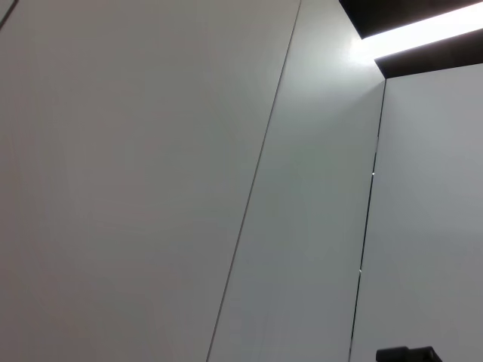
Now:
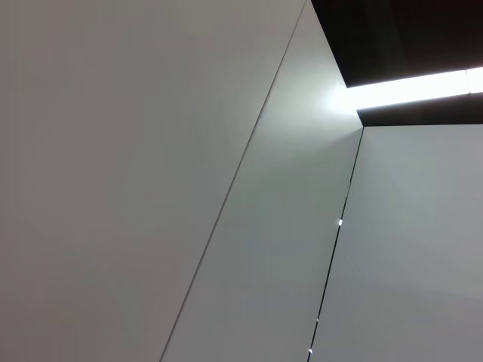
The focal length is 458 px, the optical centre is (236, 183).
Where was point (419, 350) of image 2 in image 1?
[461, 289]
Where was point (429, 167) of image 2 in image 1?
[454, 110]
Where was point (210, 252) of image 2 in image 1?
[247, 223]
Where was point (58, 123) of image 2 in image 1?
[95, 127]
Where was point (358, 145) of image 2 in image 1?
[382, 99]
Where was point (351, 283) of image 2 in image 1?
[388, 234]
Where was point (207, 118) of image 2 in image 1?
[228, 99]
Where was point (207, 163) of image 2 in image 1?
[233, 141]
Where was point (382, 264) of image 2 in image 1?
[417, 212]
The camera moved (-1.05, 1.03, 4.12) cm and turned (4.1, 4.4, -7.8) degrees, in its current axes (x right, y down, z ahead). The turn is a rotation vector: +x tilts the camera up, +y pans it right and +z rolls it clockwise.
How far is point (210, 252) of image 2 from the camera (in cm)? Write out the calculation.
In image 1: (247, 223)
Lens distortion: small
With the camera's turn undone = (247, 223) rotated by (-4.1, -4.4, 7.8) degrees = (204, 255)
Disparity in x = 204 - 210 = -6 px, too small to triangulate
Depth by eye ≈ 61.6 cm
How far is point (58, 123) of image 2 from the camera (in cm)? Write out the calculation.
In image 1: (95, 127)
Lens distortion: small
With the camera's turn undone = (95, 127) rotated by (-4.1, -4.4, 7.8) degrees = (64, 138)
Disparity in y = 138 - 123 = 15 px
Pixels from centre = 138 - 183 = -45 px
Depth = (focal length * move down - pixels from centre * move ahead) / disparity = (458 * 1.03 - (-45) * 4.12) / 15 = (471.74 - (-185.4)) / 15 = 657.14 / 15 = 43.8 cm
